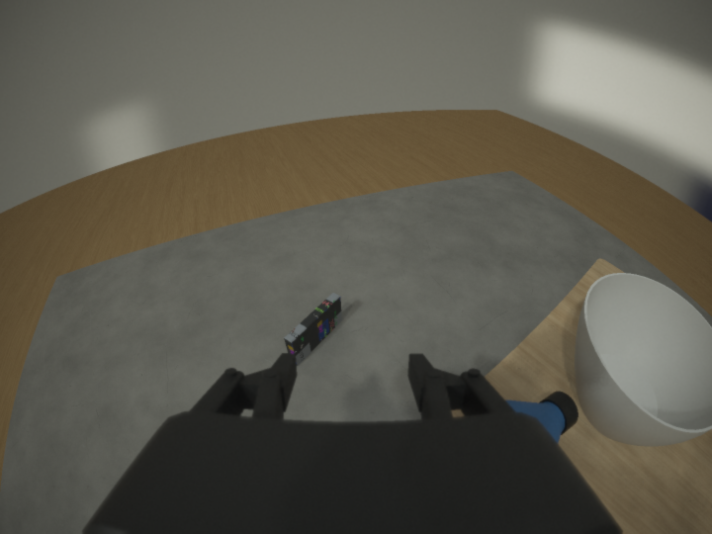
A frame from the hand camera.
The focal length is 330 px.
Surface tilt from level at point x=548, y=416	31°
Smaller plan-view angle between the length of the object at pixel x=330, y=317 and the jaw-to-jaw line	55°
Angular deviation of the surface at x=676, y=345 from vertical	23°
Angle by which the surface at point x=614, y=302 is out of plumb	19°
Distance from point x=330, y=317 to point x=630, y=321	11.3 inches
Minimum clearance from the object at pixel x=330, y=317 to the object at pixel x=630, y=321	7.7 inches
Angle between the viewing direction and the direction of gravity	51°
